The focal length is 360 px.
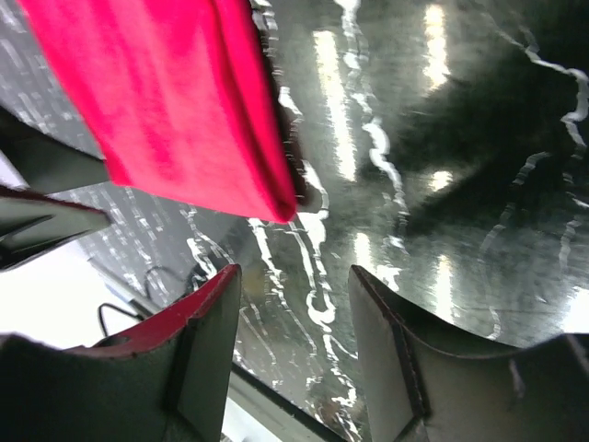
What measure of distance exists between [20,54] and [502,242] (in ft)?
1.321

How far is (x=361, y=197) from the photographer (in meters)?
0.146

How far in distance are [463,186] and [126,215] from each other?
0.359 metres

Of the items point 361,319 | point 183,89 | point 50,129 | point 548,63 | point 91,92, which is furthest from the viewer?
point 50,129

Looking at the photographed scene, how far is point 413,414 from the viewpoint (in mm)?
67

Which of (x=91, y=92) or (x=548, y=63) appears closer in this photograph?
(x=548, y=63)

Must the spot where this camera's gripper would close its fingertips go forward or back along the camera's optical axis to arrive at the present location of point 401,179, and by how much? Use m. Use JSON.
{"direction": "back", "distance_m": 0.021}

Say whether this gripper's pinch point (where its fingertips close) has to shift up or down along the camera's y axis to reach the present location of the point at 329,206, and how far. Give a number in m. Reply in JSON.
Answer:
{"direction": "up", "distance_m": 0.028}

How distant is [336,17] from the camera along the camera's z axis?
110 millimetres

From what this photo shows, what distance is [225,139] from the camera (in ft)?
0.512

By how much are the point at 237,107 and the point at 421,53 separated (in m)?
0.073

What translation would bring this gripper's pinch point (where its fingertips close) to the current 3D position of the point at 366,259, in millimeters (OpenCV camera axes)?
(33, -4, 17)

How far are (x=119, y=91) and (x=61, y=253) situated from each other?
700 mm

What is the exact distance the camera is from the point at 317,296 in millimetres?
215

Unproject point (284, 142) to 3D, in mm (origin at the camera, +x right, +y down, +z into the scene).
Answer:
(-6, -36, 157)

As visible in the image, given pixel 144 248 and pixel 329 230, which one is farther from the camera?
pixel 144 248

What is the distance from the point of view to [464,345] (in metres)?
0.067

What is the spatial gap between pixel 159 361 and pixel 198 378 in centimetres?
2.6

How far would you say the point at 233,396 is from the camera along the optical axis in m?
0.544

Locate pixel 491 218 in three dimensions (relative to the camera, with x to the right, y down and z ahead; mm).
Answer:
(62, -2, 114)

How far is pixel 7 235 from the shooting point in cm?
23.9

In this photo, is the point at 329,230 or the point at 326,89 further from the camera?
the point at 329,230

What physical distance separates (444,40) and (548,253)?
7.0 centimetres

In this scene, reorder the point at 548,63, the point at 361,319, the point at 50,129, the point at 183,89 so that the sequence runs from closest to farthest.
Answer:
the point at 548,63 < the point at 361,319 < the point at 183,89 < the point at 50,129

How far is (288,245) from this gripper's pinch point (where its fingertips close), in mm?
55

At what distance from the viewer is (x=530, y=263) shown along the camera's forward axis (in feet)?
0.374

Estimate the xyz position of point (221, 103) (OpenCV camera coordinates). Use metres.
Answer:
(-0.031, -0.049, 0.144)
